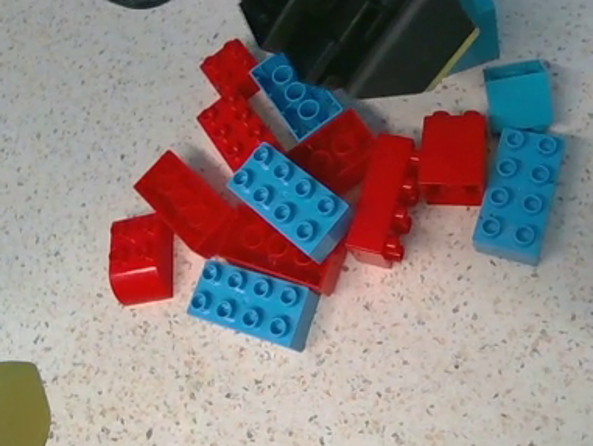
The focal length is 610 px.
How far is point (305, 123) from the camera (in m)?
0.359
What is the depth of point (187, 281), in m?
0.355
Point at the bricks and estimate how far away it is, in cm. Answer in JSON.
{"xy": [288, 198], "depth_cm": 31.0}
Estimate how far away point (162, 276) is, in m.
0.347
